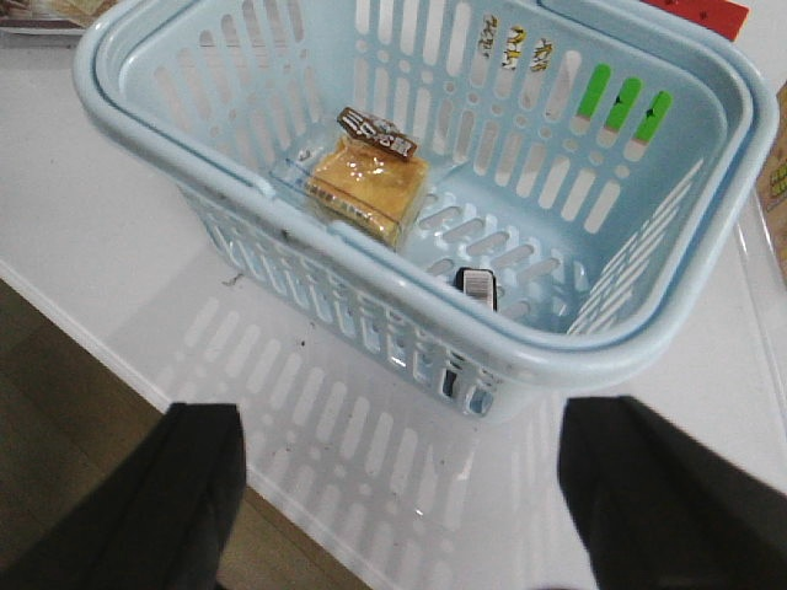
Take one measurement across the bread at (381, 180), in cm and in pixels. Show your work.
Actual size ≈ 7.3 cm
Opposite edges: (329, 154), (418, 198)
Apparent size = √((418 − 329)² + (198 − 154)²) = 99 px
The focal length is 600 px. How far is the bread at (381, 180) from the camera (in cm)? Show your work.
Depth = focal length × actual size ÷ apparent size = 600 × 7.3 ÷ 99 = 44.2 cm
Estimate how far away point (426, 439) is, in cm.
39.7
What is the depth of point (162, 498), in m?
0.083
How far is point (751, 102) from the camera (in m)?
0.301
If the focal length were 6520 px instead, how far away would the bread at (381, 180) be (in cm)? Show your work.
Depth = focal length × actual size ÷ apparent size = 6520 × 7.3 ÷ 99 = 480.8 cm
